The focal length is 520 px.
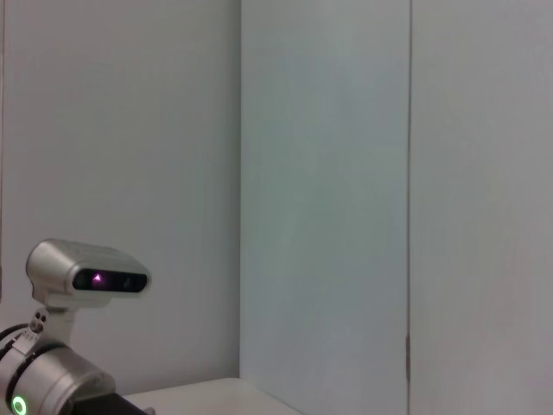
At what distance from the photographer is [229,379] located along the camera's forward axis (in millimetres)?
907

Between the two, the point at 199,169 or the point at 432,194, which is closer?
the point at 432,194

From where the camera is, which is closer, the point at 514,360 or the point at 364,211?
the point at 514,360

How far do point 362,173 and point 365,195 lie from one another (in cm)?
2.9

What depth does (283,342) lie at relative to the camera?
0.803 m

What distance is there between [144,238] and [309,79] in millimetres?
356

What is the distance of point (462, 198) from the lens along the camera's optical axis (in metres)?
0.545

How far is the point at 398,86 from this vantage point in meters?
0.617

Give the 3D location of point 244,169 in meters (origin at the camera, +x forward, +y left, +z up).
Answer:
(0.894, 0.065, 0.068)

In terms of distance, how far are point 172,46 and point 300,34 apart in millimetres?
214

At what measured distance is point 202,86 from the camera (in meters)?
0.872

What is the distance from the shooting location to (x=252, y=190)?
87.2 cm

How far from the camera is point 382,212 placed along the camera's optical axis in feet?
2.091

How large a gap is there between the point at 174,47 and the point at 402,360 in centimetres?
58.5

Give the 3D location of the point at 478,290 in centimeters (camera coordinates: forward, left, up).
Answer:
(53.1, -19.7, -8.1)

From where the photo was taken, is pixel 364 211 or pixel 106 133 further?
pixel 106 133

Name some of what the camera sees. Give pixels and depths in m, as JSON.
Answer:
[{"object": "wall panels", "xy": [328, 191], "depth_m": 0.719}]

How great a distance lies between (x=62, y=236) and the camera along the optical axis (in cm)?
77.3
